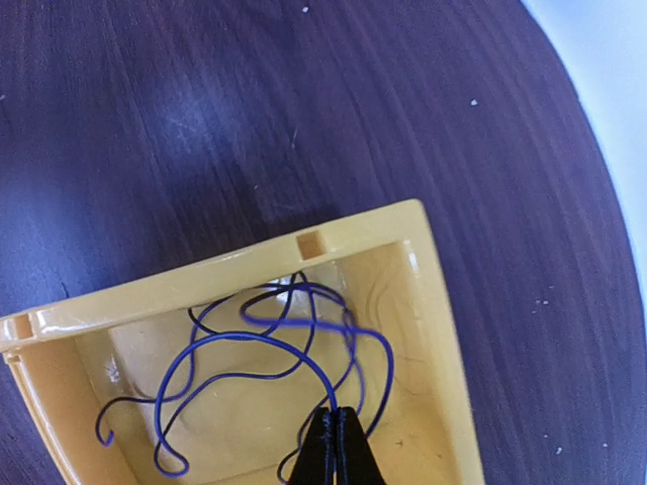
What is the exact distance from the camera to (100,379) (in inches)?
5.40

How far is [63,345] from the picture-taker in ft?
0.40

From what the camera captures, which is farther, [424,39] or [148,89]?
[424,39]

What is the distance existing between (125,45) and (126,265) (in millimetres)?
126

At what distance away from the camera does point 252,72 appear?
0.553 ft

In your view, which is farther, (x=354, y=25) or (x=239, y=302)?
(x=354, y=25)

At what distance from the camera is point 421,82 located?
192 millimetres

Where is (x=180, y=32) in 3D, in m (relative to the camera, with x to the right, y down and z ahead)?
(-0.086, -0.120, 0.161)

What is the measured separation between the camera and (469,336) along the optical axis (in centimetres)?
18.6

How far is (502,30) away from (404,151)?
157mm

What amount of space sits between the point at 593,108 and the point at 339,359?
311mm

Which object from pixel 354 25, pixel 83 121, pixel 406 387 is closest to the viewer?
pixel 406 387

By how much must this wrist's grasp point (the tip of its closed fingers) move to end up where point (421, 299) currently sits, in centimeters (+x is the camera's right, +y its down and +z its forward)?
(2.5, -3.7, 0.4)

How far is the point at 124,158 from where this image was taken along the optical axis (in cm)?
15.0

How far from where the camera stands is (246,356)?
0.509ft

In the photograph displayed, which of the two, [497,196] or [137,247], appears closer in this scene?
[137,247]

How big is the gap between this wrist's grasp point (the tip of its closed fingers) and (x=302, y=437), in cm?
8.1

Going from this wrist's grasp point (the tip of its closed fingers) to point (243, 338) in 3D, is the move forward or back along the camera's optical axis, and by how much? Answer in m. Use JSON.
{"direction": "forward", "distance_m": 0.059}

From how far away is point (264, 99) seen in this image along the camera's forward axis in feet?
0.55

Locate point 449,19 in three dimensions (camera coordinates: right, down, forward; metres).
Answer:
(0.088, -0.161, 0.203)

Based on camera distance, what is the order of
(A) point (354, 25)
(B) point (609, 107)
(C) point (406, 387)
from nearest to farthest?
(C) point (406, 387) → (A) point (354, 25) → (B) point (609, 107)

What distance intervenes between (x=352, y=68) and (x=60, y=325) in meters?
0.19

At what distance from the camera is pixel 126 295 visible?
0.254ft

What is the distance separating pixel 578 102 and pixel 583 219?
0.359 feet

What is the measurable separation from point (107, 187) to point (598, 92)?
387 millimetres

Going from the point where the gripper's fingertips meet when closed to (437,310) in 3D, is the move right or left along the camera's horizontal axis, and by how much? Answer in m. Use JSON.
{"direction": "right", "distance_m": 0.030}

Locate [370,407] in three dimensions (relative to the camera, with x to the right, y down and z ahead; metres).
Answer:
(0.022, 0.087, 0.163)
